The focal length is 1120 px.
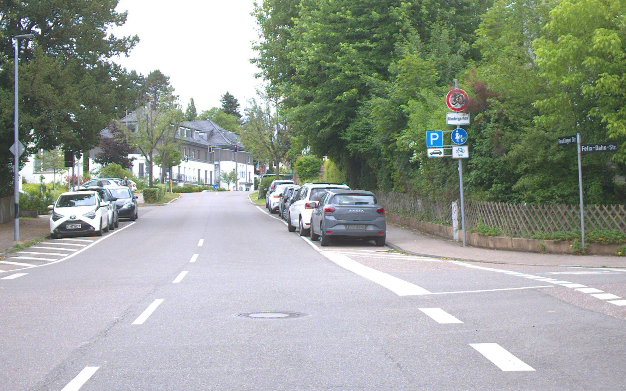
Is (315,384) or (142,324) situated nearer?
(315,384)

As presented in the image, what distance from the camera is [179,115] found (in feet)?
239

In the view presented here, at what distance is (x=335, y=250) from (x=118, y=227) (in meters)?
12.0

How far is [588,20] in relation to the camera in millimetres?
24254

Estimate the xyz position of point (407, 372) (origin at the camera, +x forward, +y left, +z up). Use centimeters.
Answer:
(881, -74, -138)

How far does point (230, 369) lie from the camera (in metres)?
9.02

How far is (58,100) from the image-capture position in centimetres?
3957

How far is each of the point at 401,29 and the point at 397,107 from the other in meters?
7.91

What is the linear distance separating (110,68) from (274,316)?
3378 centimetres

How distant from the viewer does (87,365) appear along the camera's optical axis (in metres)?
9.33

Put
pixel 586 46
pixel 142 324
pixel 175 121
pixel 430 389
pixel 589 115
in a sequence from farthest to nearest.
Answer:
pixel 175 121 > pixel 589 115 > pixel 586 46 > pixel 142 324 > pixel 430 389

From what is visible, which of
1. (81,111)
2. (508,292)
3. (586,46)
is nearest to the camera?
(508,292)

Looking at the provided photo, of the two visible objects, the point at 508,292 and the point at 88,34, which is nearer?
the point at 508,292

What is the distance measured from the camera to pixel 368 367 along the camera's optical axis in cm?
912

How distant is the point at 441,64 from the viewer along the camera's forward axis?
121 ft

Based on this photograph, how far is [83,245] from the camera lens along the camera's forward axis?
31.4 m

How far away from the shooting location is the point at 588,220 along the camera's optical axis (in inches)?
1025

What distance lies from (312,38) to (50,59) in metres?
12.6

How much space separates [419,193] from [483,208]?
888 centimetres

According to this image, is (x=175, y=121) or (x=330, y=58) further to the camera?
(x=175, y=121)

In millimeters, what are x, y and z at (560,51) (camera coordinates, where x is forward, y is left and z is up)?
(25654, -5664, 3259)

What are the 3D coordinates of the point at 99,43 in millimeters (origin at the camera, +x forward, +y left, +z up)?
(41922, 7978, 5645)

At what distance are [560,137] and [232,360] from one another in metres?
18.7
